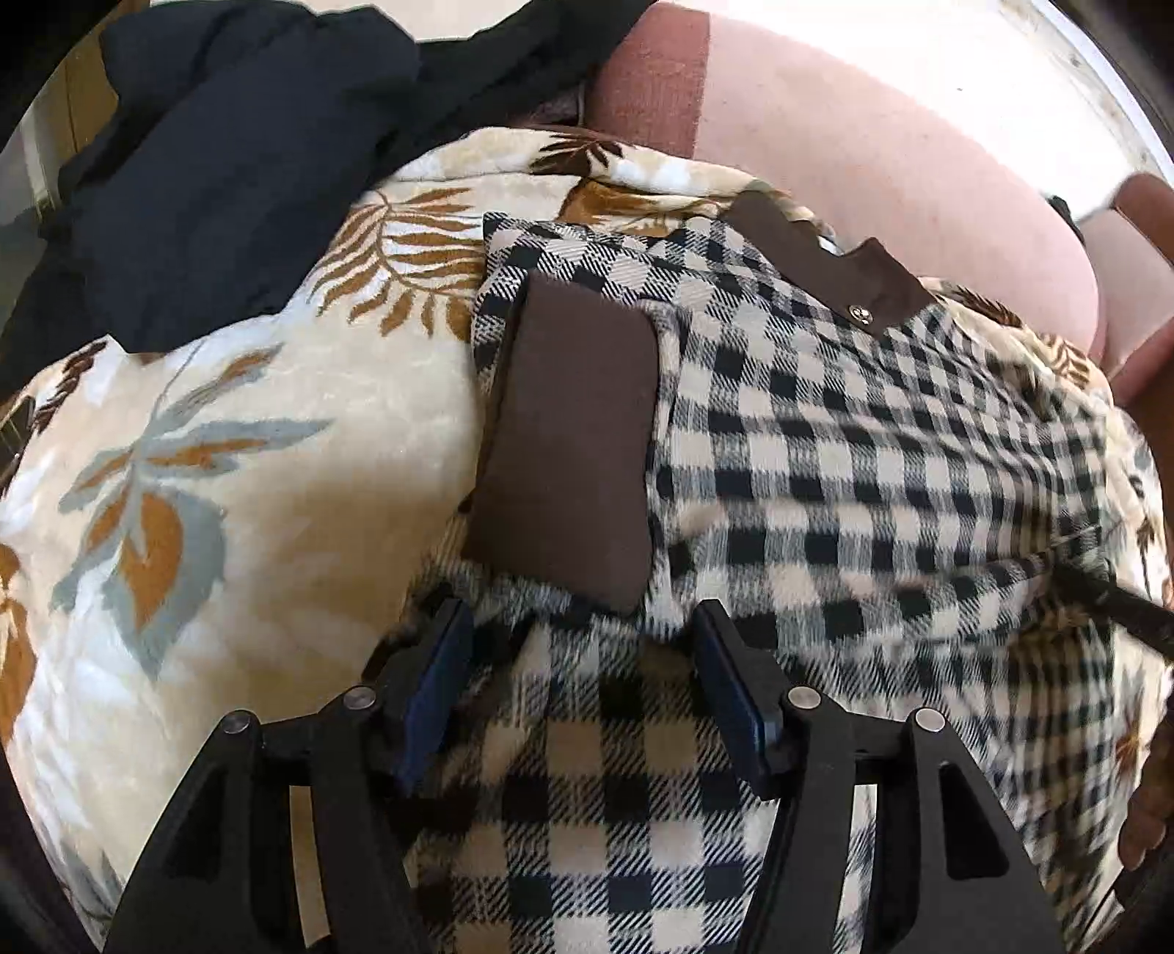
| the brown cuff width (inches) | 1.9 |
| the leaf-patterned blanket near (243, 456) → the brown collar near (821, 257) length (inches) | 13.9 |
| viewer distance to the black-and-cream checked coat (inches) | 6.0 |
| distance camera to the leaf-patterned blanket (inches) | 5.0 |
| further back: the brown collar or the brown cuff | brown collar |
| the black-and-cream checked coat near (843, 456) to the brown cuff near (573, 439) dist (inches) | 4.1 |
